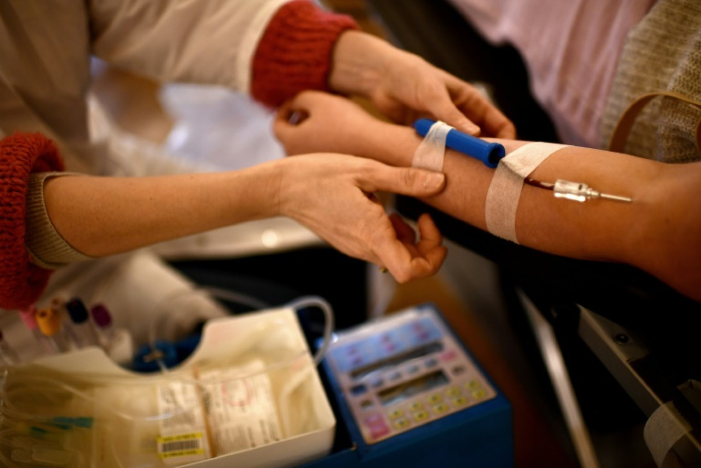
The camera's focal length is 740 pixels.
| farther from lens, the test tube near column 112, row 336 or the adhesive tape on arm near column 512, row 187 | The test tube. |
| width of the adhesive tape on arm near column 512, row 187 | 2 centimetres. |
